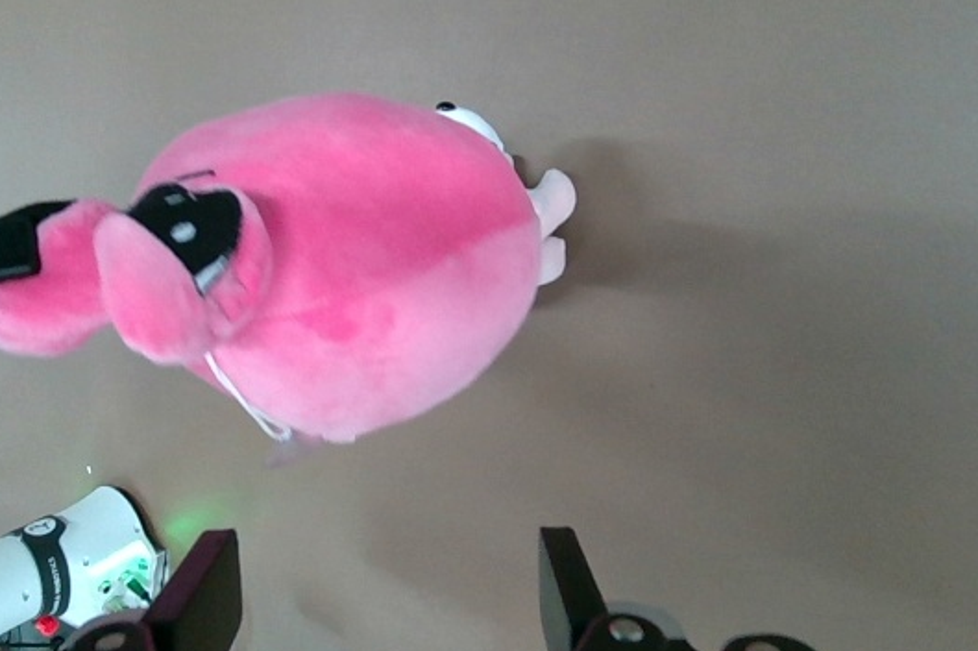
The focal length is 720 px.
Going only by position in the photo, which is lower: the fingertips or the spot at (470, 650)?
The spot at (470, 650) is lower in the photo.

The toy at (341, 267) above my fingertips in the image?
Yes.

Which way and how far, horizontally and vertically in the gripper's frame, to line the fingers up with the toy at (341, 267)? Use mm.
To center the toy at (341, 267) on the tool axis, the gripper moves 27 mm left and 55 mm up.

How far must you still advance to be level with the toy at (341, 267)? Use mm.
The gripper's remaining advance to be level with the toy at (341, 267) is 142 mm.

